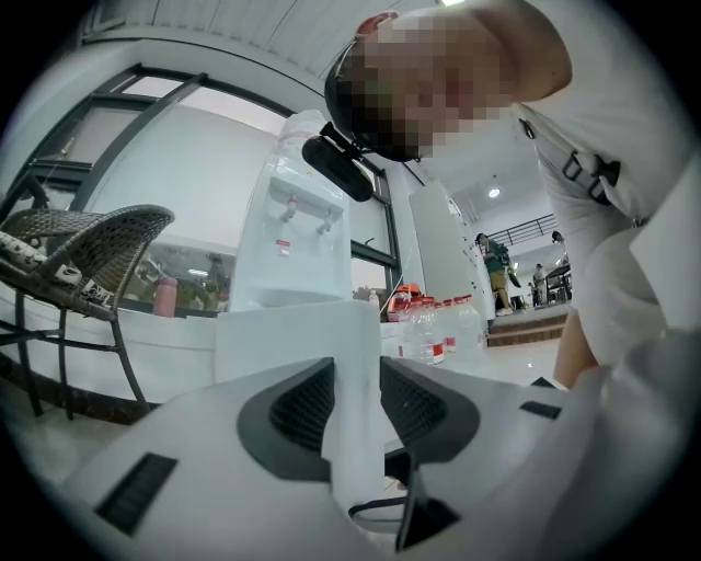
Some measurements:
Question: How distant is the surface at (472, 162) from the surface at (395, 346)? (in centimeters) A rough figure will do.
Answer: That's roughly 328 centimeters.

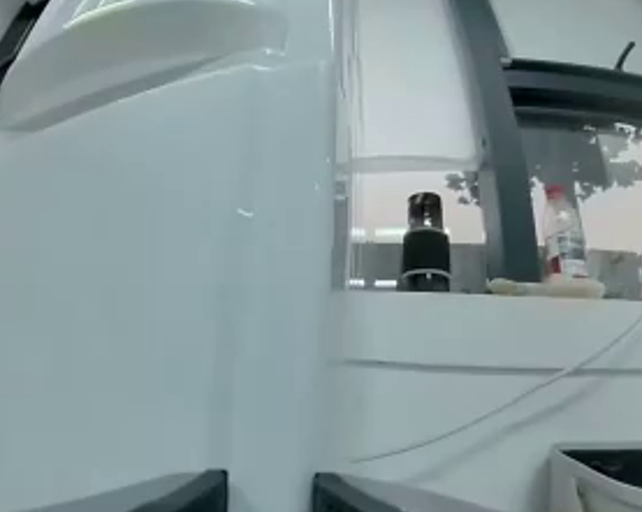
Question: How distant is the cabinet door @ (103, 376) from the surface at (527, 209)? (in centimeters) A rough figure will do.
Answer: That's roughly 81 centimeters.

